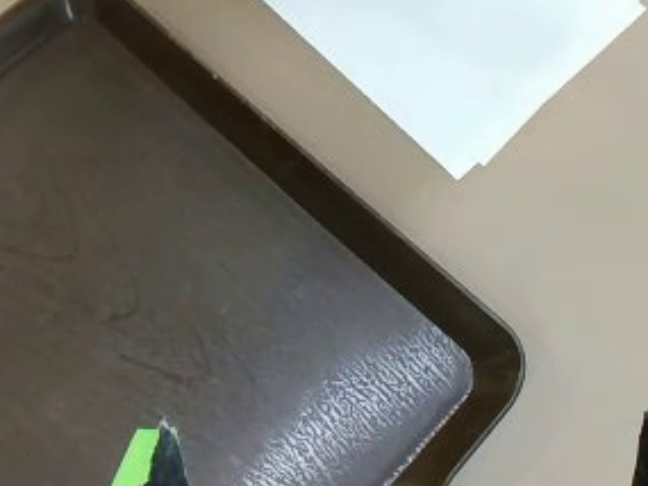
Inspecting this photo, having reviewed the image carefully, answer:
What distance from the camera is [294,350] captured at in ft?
1.476

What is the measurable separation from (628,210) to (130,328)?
311mm

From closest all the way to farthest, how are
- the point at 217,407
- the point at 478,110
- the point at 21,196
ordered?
the point at 217,407 → the point at 21,196 → the point at 478,110

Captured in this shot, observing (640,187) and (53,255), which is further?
(640,187)

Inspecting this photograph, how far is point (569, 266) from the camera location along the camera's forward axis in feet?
1.579

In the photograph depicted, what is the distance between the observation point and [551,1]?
551 millimetres

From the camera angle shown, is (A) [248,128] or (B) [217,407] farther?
(A) [248,128]

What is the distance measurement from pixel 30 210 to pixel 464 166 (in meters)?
0.266

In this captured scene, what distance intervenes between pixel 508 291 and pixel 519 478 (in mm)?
109

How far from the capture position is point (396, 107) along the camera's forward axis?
0.514 m

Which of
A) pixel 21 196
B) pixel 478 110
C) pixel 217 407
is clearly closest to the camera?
pixel 217 407

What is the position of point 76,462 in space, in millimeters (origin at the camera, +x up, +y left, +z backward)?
(-119, 135, -423)

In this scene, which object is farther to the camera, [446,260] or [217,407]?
[446,260]

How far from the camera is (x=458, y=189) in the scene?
0.496 meters

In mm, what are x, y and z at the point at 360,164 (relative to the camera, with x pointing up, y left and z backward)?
(47, -22, -498)

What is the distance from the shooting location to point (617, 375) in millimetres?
457

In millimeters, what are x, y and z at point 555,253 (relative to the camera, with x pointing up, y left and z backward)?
(-7, -140, -484)

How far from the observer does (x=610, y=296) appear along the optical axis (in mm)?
475

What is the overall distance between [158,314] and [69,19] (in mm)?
211

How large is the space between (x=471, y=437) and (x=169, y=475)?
1.035 feet

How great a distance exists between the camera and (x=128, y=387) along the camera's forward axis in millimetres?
438

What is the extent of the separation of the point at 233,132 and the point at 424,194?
0.121 metres

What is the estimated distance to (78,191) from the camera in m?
0.477
